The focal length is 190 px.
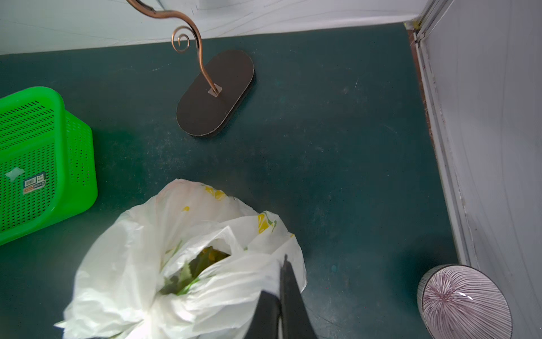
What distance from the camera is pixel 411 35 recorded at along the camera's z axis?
0.452 m

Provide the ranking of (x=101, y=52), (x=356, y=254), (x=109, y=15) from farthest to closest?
(x=101, y=52) > (x=109, y=15) > (x=356, y=254)

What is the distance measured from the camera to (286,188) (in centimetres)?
38.8

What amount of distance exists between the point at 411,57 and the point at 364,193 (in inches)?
12.59

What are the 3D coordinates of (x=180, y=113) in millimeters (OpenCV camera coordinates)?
(-223, -111, 437)

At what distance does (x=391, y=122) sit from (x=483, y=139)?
14.5cm

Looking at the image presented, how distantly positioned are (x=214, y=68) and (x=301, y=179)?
0.324m

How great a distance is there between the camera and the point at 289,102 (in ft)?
1.425

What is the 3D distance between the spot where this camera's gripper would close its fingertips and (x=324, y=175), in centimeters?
31.0

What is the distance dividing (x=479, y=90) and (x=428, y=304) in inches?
13.77

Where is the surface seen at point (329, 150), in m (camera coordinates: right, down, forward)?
(0.109, -0.029, 0.399)

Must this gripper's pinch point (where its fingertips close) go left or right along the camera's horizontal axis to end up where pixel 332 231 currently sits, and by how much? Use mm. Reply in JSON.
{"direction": "right", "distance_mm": 103}

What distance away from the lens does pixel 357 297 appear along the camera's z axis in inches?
13.02

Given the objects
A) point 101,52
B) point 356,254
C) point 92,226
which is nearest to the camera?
point 356,254

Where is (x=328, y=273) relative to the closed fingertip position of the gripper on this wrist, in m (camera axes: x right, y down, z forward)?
(0.092, 0.131, 0.249)

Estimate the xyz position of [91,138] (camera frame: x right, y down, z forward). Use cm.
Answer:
(-43.1, -5.8, 43.7)

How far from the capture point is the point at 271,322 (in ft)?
0.219

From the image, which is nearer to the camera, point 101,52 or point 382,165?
point 382,165

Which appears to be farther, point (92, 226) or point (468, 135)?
point (92, 226)

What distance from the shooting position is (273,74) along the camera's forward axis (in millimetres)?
456

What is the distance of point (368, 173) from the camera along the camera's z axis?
0.380m

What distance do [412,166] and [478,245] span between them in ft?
0.535

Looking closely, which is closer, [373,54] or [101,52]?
[373,54]

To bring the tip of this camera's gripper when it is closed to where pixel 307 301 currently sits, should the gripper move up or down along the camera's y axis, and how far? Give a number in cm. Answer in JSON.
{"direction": "down", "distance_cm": 17.4}

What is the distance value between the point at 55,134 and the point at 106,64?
0.280 metres

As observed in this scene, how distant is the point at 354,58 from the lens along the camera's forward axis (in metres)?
0.448

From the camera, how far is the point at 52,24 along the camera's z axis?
470 millimetres
